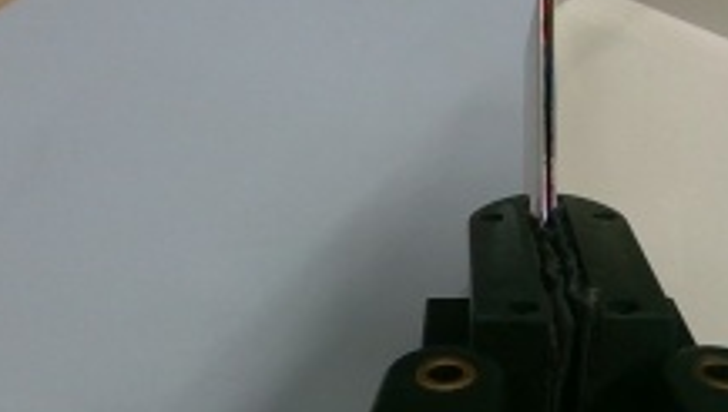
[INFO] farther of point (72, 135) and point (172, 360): Point (72, 135)
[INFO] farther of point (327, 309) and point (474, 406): Point (327, 309)
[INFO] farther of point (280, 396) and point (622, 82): Point (280, 396)
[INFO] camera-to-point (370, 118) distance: 28.0 cm
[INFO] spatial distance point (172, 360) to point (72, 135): 10.1 cm
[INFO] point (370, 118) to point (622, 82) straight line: 14.3 cm
